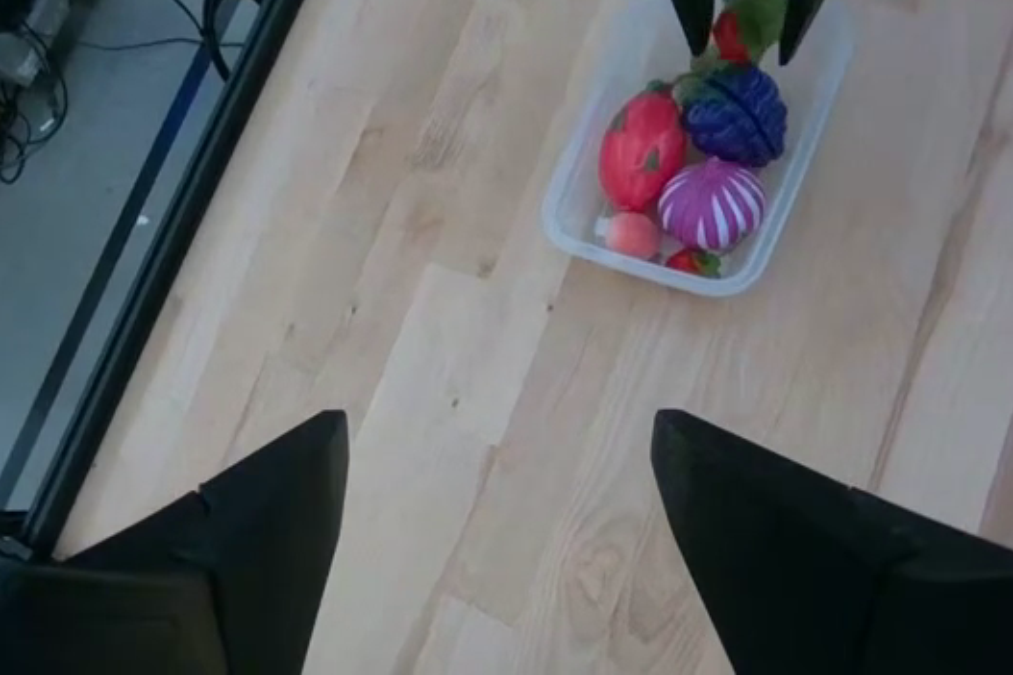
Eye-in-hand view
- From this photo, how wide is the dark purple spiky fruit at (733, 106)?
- 52 millimeters
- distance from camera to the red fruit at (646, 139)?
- 346 millimeters
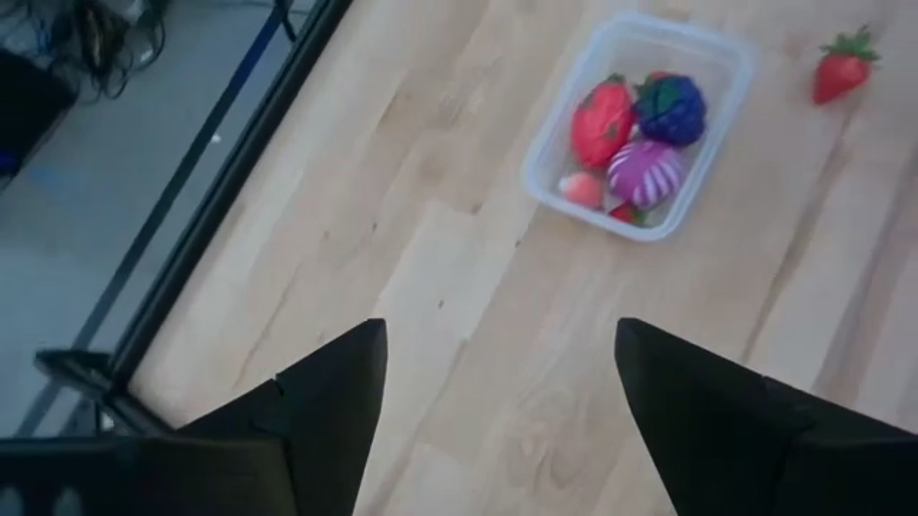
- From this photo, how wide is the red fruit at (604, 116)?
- 61 millimeters
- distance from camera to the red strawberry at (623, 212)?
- 361 millimeters
